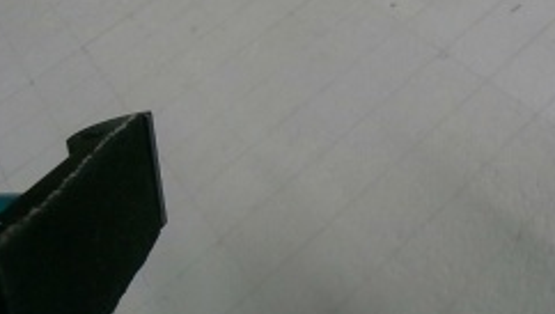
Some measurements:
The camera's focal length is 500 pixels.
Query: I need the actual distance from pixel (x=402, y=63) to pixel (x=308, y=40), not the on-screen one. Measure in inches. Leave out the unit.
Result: 1.5
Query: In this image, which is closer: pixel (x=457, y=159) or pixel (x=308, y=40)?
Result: pixel (x=457, y=159)
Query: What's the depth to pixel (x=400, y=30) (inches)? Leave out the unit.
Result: 6.9
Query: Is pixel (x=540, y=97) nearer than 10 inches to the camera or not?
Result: Yes
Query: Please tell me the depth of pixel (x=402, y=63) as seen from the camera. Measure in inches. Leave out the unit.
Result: 6.6
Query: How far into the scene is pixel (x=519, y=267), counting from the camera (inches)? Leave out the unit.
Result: 4.9
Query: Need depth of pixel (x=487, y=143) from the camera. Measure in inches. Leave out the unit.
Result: 5.7
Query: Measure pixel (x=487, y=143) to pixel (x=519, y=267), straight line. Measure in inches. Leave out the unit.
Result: 1.5
